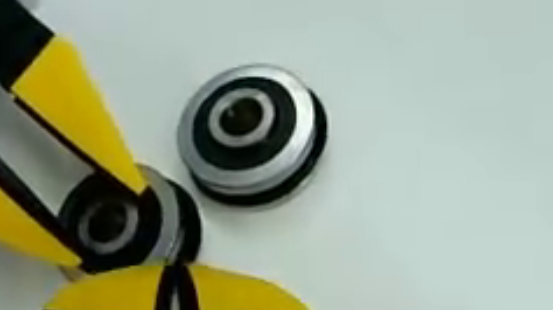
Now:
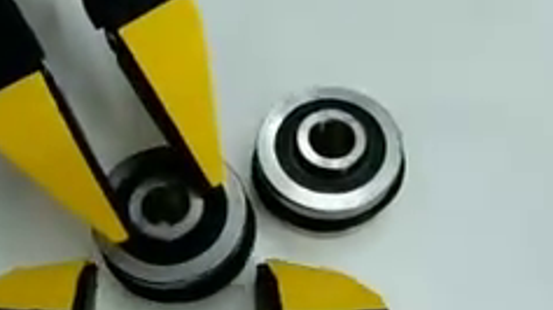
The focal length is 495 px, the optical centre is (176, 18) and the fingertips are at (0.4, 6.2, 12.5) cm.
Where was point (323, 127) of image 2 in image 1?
[230, 109]
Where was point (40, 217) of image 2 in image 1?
[24, 268]
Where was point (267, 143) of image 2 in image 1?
[187, 139]
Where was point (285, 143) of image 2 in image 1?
[202, 135]
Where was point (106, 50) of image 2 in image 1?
[18, 107]
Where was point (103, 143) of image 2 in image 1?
[48, 187]
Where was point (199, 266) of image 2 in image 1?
[150, 266]
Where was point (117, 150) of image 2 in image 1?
[62, 188]
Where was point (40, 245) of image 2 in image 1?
[35, 293]
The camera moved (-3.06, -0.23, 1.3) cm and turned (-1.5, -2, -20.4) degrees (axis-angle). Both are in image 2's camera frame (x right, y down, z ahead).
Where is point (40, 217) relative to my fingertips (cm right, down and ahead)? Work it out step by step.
Match in image 1: (24, 268)
Lens distortion: too large to triangulate
Depth by eye ~ 14.6 cm
Right of the camera ~ -4.4 cm
Down from the camera ~ 6.4 cm
Offset = (right, down, depth) - fingertips = (-4.4, 6.4, 14.6) - (0.4, 6.2, 12.5) = (-4.8, 0.2, 2.1) cm
Would closing now pinch that exact spot? no
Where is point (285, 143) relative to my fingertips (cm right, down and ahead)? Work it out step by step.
Match in image 1: (202, 135)
Lens distortion: small
Without the rotation = (202, 135) rotated by (1.5, 2, 20.4) degrees = (179, 127)
Parallax in x = 179 - 285 = -106 px
Pixels from centre = 179 - 176 = 3 px
Depth = (focal length * move right - pixels from centre * move ahead) / parallax = (495 * (-3.06) - 3 * 1.3) / (-106) = (-1514.7 - 3.9) / (-106) = -1518.6 / (-106) = 14.3 cm
Right of the camera ~ 3.3 cm
Down from the camera ~ 3.7 cm
Offset = (right, down, depth) - fingertips = (3.3, 3.7, 14.3) - (0.4, 6.2, 12.5) = (2.9, -2.5, 1.8) cm
Would closing now pinch that exact spot? no
